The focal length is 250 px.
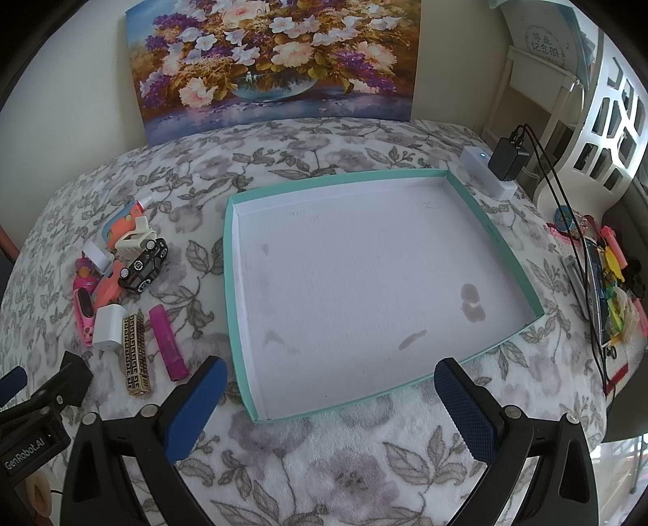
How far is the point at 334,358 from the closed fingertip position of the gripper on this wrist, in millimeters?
71

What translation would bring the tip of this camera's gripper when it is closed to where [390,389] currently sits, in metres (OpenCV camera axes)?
(0.048, 0.046, 0.051)

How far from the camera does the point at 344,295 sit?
0.736 feet

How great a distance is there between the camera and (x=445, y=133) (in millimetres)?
417

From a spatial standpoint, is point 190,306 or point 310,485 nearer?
point 310,485

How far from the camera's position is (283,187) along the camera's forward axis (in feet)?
0.858

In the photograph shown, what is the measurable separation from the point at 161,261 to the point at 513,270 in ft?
1.304

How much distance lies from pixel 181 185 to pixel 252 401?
0.322 meters

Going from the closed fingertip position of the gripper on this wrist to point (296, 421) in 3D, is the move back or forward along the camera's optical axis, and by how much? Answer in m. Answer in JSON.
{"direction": "forward", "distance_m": 0.043}

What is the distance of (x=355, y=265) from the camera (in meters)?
0.240

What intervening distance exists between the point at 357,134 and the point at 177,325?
0.400 m

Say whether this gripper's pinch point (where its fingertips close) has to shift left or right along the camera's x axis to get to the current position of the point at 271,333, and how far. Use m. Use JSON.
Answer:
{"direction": "left", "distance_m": 0.050}

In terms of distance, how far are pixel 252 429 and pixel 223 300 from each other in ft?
0.393

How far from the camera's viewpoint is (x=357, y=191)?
28.8 cm

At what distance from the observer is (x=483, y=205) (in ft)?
0.994

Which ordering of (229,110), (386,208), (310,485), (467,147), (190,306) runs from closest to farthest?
(310,485) → (190,306) → (386,208) → (467,147) → (229,110)

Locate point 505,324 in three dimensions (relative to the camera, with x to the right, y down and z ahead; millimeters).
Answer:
(185, 41, 211)

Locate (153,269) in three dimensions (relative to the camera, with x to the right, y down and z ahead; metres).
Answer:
(-0.189, -0.017, 0.221)

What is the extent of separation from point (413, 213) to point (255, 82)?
1.282ft

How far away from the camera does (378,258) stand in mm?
245

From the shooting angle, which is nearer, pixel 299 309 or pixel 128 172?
pixel 299 309

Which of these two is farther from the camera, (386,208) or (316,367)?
(386,208)

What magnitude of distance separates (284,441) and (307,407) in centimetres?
3.4

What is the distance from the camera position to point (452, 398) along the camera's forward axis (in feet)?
0.274

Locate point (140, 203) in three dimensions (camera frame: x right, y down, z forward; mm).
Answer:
(-277, -121, 276)

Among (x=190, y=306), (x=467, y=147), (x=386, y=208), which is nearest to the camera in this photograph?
(x=190, y=306)

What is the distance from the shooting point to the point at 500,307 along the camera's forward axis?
8.65 inches
